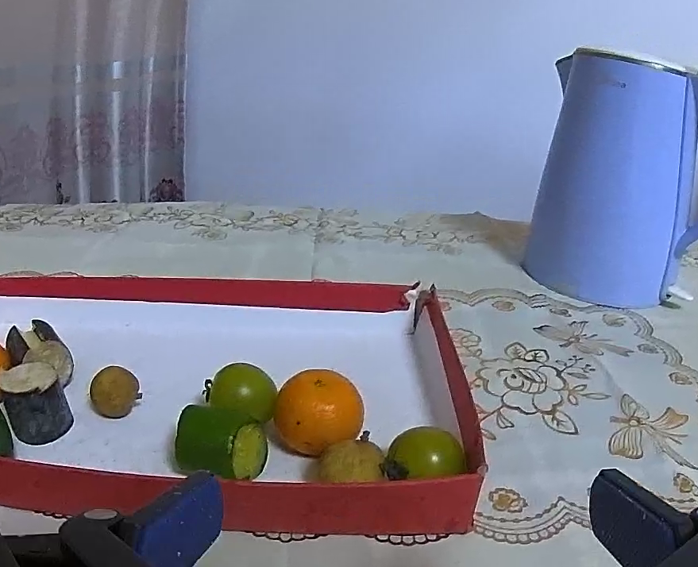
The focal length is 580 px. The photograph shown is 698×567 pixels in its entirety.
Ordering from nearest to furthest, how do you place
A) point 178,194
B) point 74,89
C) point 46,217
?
point 46,217 → point 74,89 → point 178,194

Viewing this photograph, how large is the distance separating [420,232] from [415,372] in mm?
302

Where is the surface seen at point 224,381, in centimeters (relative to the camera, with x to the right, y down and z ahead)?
(-6.1, 4.7, 28.4)

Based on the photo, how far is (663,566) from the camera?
0.210ft

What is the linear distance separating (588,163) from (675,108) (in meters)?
0.09

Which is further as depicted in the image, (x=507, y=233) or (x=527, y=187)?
(x=527, y=187)

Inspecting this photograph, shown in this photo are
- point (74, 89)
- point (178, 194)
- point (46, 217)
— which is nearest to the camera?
point (46, 217)

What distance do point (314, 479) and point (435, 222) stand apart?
0.46m

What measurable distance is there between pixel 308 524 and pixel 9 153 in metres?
0.99

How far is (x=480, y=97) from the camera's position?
3.535 ft

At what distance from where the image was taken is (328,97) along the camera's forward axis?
1194mm

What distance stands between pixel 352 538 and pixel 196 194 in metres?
1.25

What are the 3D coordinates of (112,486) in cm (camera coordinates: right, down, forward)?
(-9.6, 7.8, 21.5)

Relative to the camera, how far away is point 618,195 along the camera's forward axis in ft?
1.55

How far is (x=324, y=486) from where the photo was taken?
217 mm

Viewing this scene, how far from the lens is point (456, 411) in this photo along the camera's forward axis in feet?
0.93

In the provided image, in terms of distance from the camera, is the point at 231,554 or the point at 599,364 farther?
the point at 599,364

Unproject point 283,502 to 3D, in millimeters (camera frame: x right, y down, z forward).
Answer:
(-27, 85, 220)

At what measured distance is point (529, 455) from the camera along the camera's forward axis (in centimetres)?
28.9

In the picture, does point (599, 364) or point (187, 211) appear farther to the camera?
point (187, 211)

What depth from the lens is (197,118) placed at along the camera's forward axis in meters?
1.33

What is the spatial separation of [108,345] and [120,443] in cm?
10.0

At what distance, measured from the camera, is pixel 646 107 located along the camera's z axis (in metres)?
0.44
